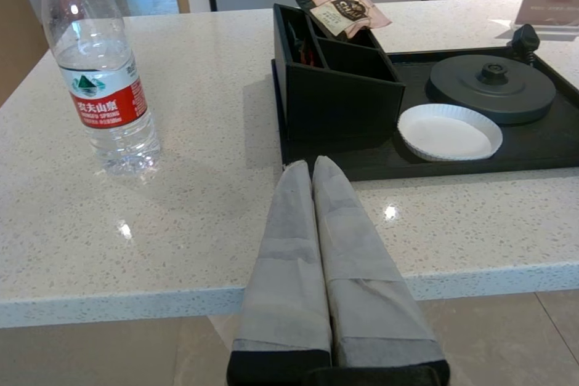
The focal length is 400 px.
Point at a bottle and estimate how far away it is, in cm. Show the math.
Position in the image: (80, 12)
Edges: (64, 80), (134, 58)
Span in pixels = sqrt((134 - 64)^2 + (80 - 58)^2) = 73 px
Actual span ≈ 6.0 cm
Distance from the camera = focal length * actual span / span in pixels = 400 * 6.0 / 73 = 32.9 cm
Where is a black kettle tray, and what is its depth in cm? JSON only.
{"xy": [578, 137], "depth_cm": 42.8}
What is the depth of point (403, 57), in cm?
56.1
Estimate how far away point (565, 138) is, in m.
0.428
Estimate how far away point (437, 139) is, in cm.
43.1
